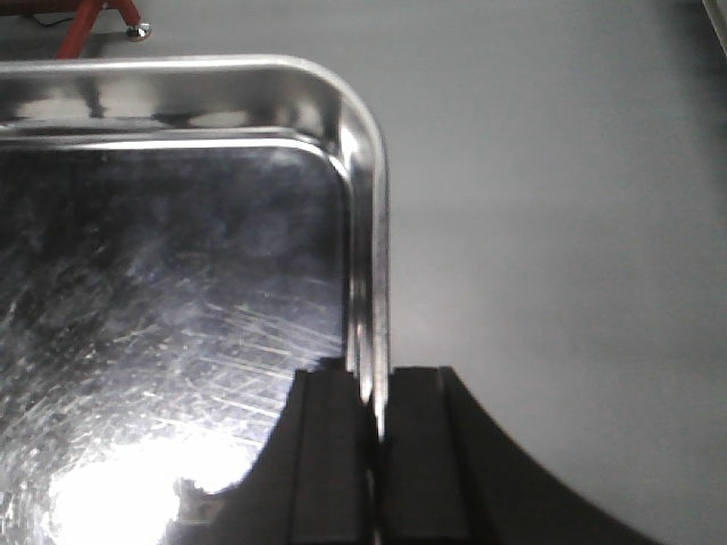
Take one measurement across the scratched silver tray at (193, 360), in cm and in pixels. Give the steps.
True span: about 14.2 cm
Endpoints: (193, 58), (193, 523)
Span in pixels = 523 - 58 = 465 px
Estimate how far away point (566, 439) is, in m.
1.155
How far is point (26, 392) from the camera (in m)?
0.178
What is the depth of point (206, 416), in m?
0.185
